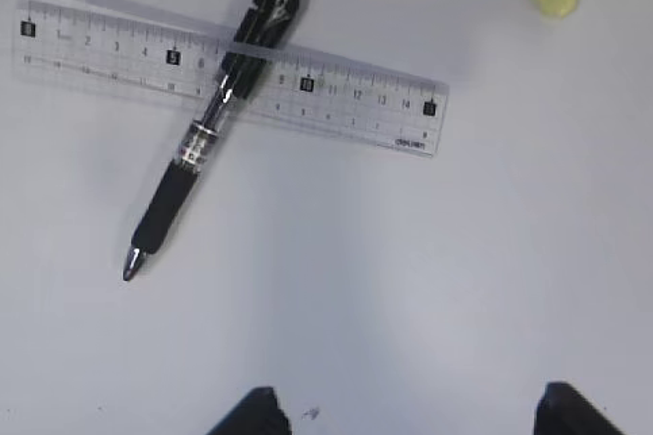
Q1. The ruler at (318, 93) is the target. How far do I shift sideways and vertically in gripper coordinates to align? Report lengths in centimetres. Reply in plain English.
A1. To line the gripper up with the ruler at (318, 93) in its own frame, it should move 3.2 cm to the left and 2.6 cm up.

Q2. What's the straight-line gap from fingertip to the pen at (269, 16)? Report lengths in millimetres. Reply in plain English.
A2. Measured from the fingertips, the pen at (269, 16) is 187 mm away.

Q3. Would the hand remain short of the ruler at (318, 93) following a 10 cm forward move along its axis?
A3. Yep.

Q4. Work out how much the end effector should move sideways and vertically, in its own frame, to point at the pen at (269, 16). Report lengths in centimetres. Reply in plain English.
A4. Aligning the claw with the pen at (269, 16) in the end effector's frame takes 4.8 cm to the left and 5.4 cm up.

